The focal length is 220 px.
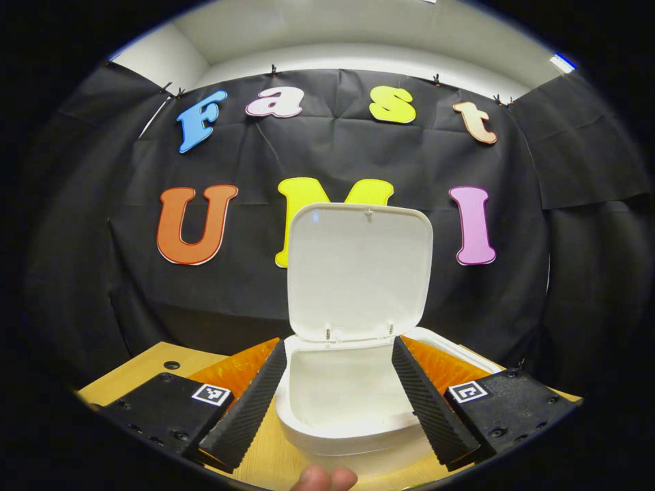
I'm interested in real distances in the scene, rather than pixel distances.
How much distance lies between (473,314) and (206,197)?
999mm

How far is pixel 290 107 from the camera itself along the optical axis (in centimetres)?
65.9

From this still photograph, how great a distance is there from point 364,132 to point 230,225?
56.5 centimetres

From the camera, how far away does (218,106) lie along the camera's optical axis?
640 mm

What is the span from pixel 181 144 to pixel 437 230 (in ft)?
3.296

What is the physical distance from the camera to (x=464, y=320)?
1.985 ft

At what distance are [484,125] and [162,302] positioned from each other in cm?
147.5

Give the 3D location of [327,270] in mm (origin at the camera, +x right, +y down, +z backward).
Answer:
(0, 35, -266)

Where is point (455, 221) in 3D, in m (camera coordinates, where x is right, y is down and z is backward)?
(0.410, -0.091, -0.612)

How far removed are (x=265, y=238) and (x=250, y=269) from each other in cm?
10.9

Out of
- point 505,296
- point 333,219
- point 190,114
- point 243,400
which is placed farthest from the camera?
point 190,114

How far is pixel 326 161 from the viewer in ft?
2.124

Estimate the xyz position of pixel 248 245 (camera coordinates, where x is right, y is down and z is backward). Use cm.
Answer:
(-22.6, 0.0, -59.4)

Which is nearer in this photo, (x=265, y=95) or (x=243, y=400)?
(x=243, y=400)

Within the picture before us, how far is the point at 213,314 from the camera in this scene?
21.70 inches

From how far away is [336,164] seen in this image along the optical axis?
0.648 metres

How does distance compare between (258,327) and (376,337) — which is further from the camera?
(258,327)

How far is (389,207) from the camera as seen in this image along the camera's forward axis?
266 millimetres

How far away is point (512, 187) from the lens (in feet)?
1.893

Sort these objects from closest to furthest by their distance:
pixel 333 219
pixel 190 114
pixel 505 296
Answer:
pixel 333 219 < pixel 505 296 < pixel 190 114

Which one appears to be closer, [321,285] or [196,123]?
[321,285]

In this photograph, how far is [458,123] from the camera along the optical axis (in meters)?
0.661

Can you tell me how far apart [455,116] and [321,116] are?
0.585m
